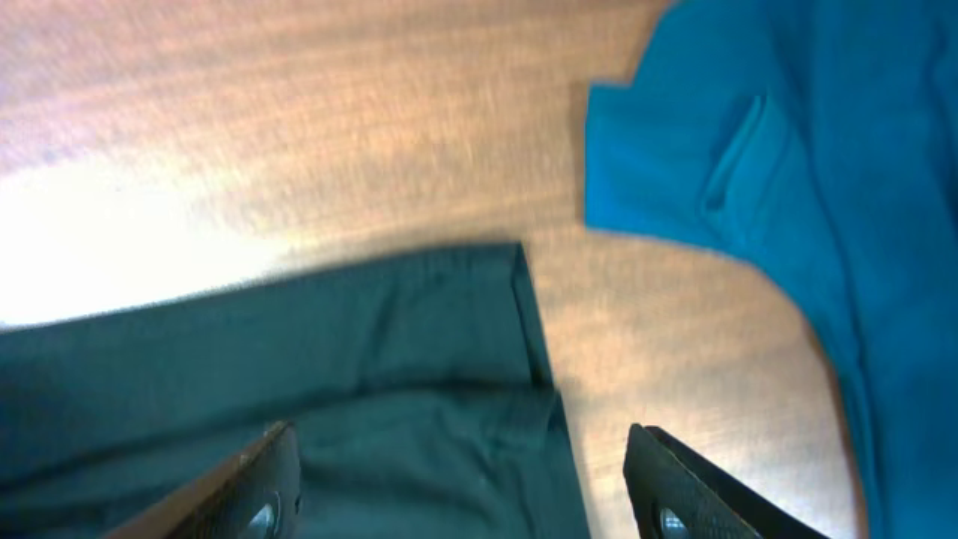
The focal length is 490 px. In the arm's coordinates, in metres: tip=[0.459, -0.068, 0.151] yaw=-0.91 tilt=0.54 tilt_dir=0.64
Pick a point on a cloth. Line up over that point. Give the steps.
Cloth: at (383, 351)
Spot straight below the gripper: (471, 369)
Gap right in the picture ~ -0.047 m
Gap up in the picture ~ 0.010 m
Picture right, in the arm's axes = (cos(yaw), sin(yaw)) = (cos(-0.91), sin(-0.91)) = (0.614, -0.790)
Picture up, in the arm's axes = (-sin(yaw), cos(yaw)) = (0.790, 0.614)
Move = gap right * picture right + gap up * picture up = -0.047 * (0.614, -0.790) + 0.010 * (0.790, 0.614) = (-0.021, 0.043) m
Target = tip + move = (0.459, -0.068) + (-0.021, 0.043) = (0.438, -0.025) m
Length of the move = sqrt((-0.021)**2 + 0.043**2) = 0.048 m
Lined up to begin with (within 0.02 m)? 0.048 >= 0.02, so no
